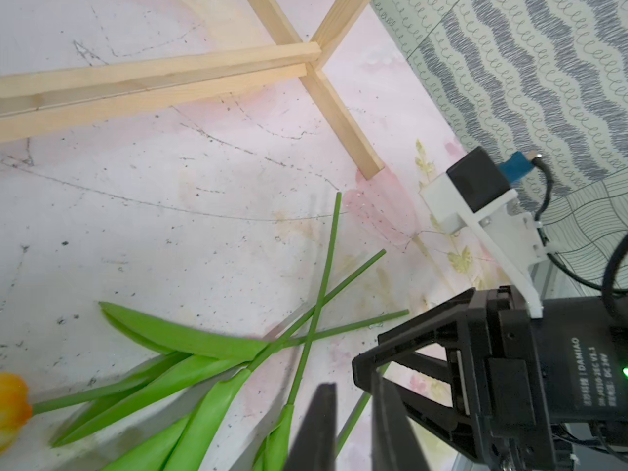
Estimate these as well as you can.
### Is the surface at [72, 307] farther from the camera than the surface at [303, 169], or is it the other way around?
surface at [303, 169]

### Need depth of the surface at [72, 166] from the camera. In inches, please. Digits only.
9.1

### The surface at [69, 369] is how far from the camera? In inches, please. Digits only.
7.9

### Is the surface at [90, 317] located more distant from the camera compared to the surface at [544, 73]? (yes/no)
no

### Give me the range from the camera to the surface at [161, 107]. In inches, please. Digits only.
10.9

